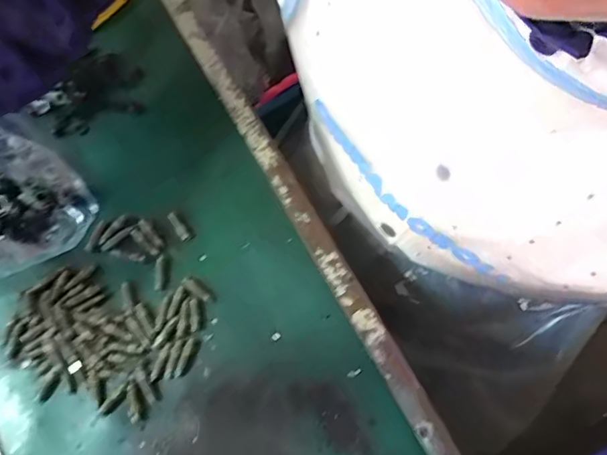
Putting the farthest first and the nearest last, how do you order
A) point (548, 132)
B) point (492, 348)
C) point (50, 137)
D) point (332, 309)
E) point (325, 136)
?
point (492, 348) → point (50, 137) → point (332, 309) → point (325, 136) → point (548, 132)

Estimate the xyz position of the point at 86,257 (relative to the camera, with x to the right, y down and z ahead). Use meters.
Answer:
(-0.177, 0.024, 0.397)

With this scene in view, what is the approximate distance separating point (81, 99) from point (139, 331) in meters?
0.218

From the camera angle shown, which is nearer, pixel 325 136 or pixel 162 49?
pixel 325 136

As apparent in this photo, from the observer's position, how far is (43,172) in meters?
0.403

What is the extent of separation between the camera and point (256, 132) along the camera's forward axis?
16.88 inches

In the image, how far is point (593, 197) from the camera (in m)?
0.227

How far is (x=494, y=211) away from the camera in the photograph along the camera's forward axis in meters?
0.263

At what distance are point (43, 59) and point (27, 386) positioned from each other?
23.7 cm

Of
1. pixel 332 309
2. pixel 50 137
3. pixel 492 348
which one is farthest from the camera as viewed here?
pixel 492 348

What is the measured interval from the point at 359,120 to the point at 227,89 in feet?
0.623

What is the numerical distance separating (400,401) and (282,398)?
87mm

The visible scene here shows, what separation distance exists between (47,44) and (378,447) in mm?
358

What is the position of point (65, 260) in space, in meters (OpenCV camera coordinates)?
(-0.191, 0.027, 0.392)

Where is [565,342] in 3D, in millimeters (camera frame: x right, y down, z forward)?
(259, 114, 481)

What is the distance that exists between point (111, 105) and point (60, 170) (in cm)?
7.7

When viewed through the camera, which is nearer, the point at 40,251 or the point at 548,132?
the point at 548,132

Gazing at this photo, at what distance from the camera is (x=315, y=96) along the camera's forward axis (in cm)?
31.7

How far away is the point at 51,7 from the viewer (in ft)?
1.013

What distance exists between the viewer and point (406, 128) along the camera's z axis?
27.6 cm

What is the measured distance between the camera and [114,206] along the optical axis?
0.416 meters

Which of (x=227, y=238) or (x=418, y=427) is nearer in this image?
(x=418, y=427)

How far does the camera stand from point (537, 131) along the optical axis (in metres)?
0.224
